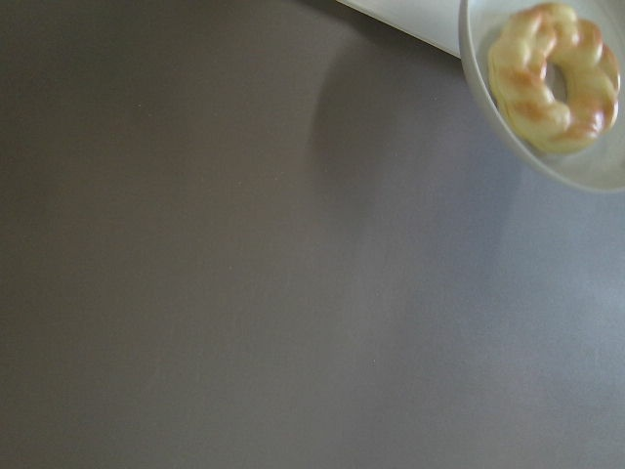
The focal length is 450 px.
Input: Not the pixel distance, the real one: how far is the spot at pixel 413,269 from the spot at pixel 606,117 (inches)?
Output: Roughly 6.9 inches.
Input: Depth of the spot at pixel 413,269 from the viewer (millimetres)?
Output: I'd estimate 374 millimetres.
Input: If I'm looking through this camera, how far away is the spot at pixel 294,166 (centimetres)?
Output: I'd estimate 33.5 centimetres.
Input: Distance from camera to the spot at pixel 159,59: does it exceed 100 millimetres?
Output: Yes
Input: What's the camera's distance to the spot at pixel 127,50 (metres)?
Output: 0.293 metres from the camera.
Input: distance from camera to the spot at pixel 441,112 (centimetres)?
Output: The camera is 38.2 centimetres from the spot at pixel 441,112.
